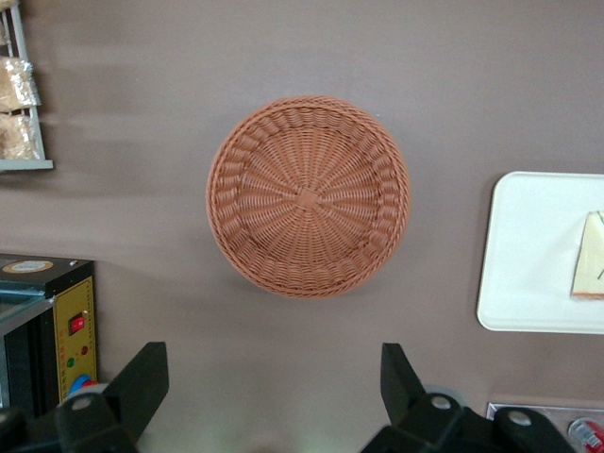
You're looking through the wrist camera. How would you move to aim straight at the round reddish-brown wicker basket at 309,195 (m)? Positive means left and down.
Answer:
[-0.021, -0.039]
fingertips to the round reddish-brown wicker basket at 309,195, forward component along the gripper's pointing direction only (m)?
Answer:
0.415
